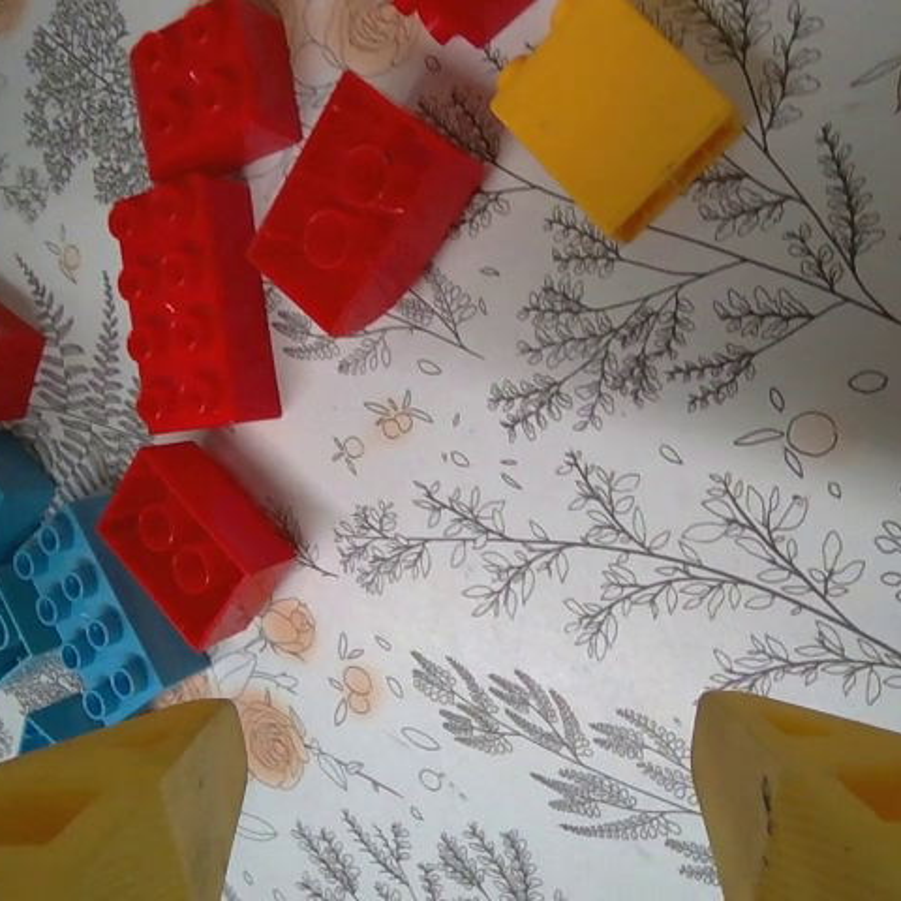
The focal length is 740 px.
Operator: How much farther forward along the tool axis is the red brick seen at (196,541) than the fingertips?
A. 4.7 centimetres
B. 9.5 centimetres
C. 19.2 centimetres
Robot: B. 9.5 centimetres
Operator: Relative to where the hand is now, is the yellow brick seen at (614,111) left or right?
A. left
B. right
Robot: B. right
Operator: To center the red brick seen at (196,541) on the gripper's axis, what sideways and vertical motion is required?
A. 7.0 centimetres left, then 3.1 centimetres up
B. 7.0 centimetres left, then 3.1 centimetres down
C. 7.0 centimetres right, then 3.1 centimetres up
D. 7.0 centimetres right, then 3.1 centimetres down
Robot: B. 7.0 centimetres left, then 3.1 centimetres down
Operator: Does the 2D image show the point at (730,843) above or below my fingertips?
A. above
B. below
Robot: B. below
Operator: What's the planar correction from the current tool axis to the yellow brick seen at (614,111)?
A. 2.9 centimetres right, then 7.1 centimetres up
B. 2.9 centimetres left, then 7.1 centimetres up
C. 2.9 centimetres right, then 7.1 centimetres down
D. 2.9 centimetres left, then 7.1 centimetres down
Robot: A. 2.9 centimetres right, then 7.1 centimetres up
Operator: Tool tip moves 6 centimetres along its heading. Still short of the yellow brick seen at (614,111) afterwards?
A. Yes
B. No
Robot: A. Yes
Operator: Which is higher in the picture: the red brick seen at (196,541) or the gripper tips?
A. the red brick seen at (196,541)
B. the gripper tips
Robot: A. the red brick seen at (196,541)
